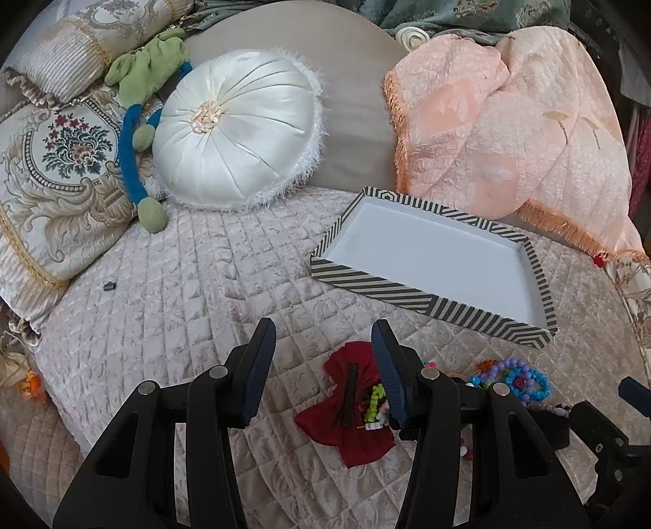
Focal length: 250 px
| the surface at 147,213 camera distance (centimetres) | 38.3 |
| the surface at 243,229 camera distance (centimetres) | 40.3 |
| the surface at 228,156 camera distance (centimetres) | 39.0 |
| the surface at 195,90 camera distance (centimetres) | 37.6 |
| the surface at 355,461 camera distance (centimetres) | 14.5 |
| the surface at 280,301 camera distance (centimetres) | 28.8 |
